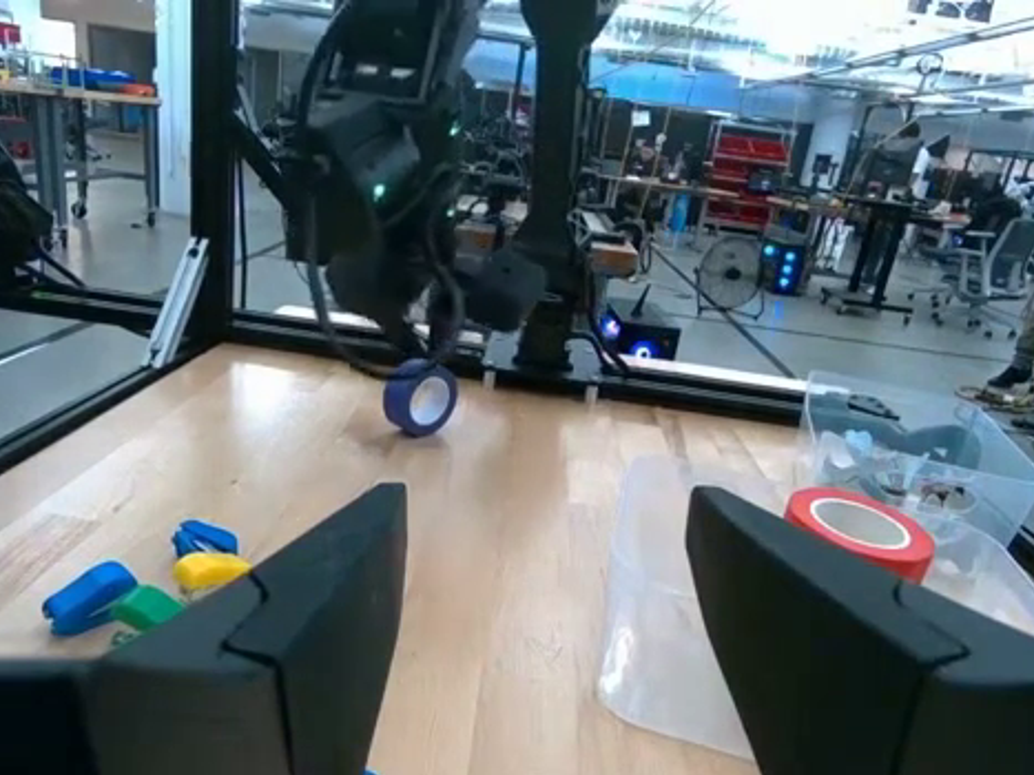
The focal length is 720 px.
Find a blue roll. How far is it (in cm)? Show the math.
Pixel: (419, 390)
Edges: (399, 428), (441, 366)
Span in pixels = √((441 − 399)² + (428 − 366)²) = 75 px
Actual span ≈ 6.2 cm
Distance from the camera = focal length × actual span / span in pixels = 720 × 6.2 / 75 = 59.5 cm
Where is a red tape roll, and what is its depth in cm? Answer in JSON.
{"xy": [842, 517], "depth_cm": 33.6}
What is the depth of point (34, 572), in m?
0.374
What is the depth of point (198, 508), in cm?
45.3
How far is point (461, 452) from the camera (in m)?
0.586
